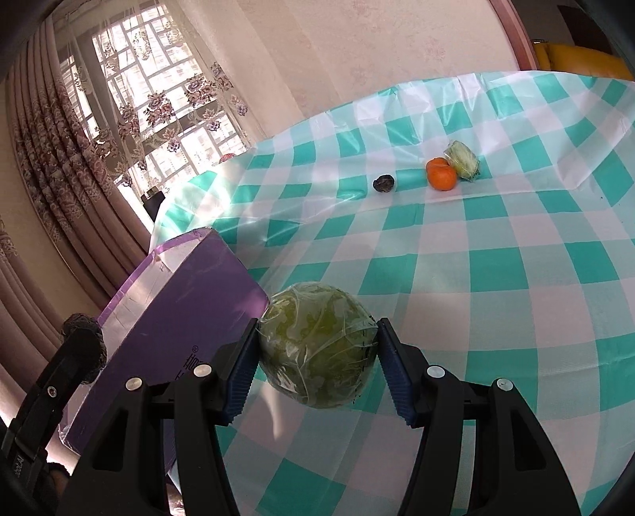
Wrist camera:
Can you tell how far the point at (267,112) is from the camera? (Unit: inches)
38.4 inches
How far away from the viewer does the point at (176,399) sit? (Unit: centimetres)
5.9 centimetres
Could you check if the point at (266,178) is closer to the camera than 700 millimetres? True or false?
true
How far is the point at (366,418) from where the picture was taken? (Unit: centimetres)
14.6 centimetres
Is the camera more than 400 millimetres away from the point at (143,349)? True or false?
false
